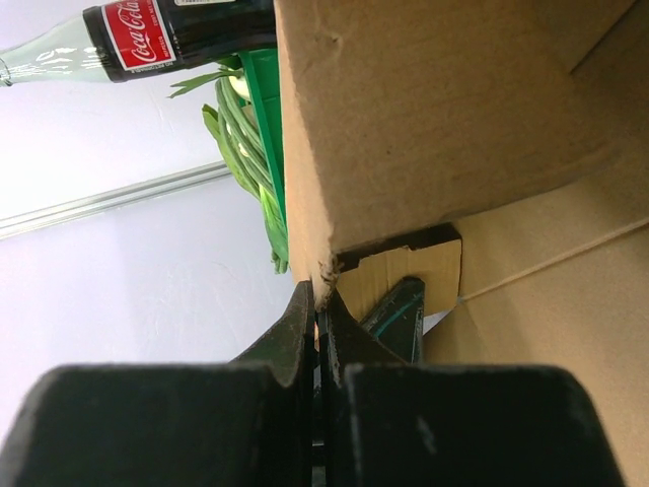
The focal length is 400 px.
Input: What is the distance between the camera and the spot at pixel (260, 69)?
Output: 43.8 centimeters
Input: What's the spatial distance between the spot at pixel (507, 56) and the spot at pixel (463, 292)?
Output: 16.7 centimeters
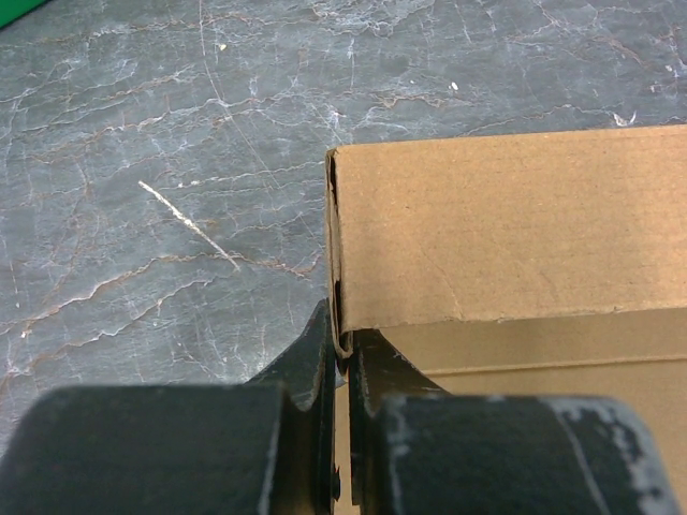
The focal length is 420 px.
Input: What is the distance between the camera and the spot at pixel (83, 166)?
Output: 21.0 centimeters
Input: What's the spatial distance between the spot at pixel (83, 166) and the spot at pixel (278, 369)?
Output: 18.5 centimeters
